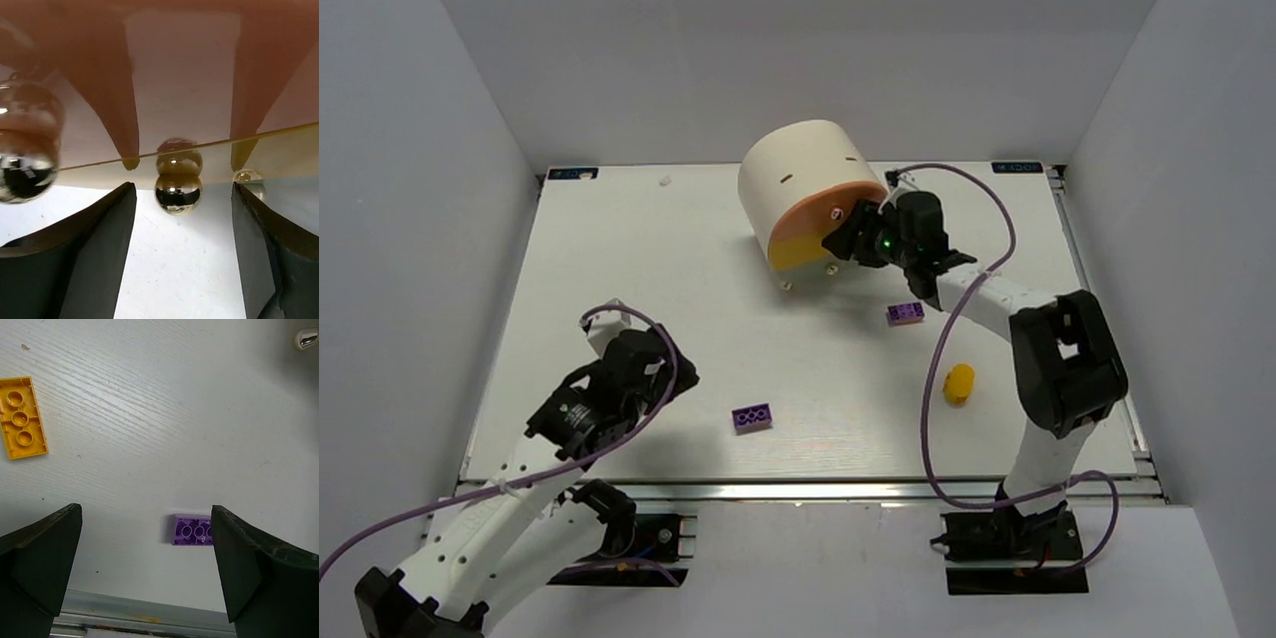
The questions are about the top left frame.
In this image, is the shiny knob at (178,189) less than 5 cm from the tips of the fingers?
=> yes
